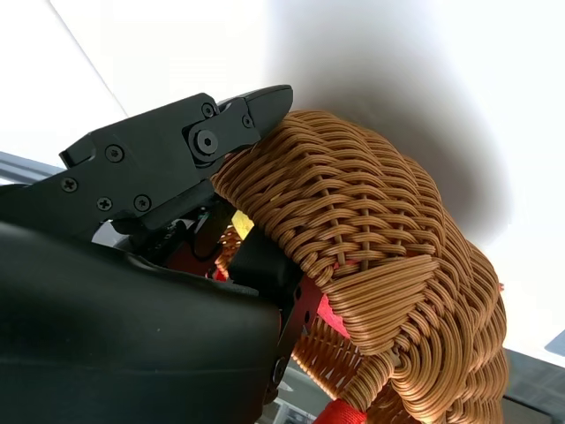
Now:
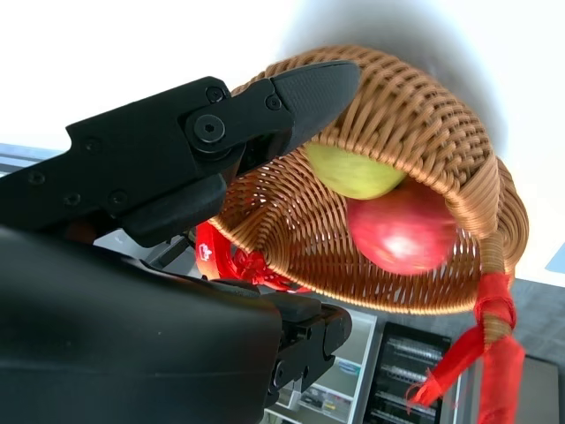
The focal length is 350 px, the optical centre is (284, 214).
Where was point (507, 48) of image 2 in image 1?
[523, 142]
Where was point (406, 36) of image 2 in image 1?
[422, 118]
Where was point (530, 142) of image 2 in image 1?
[540, 229]
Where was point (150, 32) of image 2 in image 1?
[167, 79]
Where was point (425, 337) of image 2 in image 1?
hidden
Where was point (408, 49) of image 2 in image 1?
[423, 130]
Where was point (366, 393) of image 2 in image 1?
out of view
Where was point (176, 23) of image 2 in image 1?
[193, 75]
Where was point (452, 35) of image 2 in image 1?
[469, 124]
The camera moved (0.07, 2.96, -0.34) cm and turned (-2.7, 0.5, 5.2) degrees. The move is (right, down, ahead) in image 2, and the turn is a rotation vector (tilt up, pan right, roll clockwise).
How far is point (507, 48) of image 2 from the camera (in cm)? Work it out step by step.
In image 1: (523, 142)
Lens distortion: small
Without the rotation = (523, 142) rotated by (2.7, -0.5, -5.2) degrees = (513, 104)
Shift in y = 104 - 48 = 56 px
Pixels from centre = 104 - 214 = -110 px
Depth = (focal length × move down - pixels from centre × move ahead) / shift = (350 × 2.96 - (-110) × (-0.34)) / 56 = (1036 - 37.4) / 56 = 998.6 / 56 = 17.8 cm
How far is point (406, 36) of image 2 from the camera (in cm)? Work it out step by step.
In image 1: (422, 118)
Lens distortion: small
Without the rotation = (422, 118) rotated by (2.7, -0.5, -5.2) degrees = (410, 88)
Shift in y = 88 - 36 = 52 px
Pixels from centre = 88 - 214 = -126 px
Depth = (focal length × move down - pixels from centre × move ahead) / shift = (350 × 2.96 - (-126) × (-0.34)) / 52 = (1036 - 42.84) / 52 = 993.16 / 52 = 19.1 cm
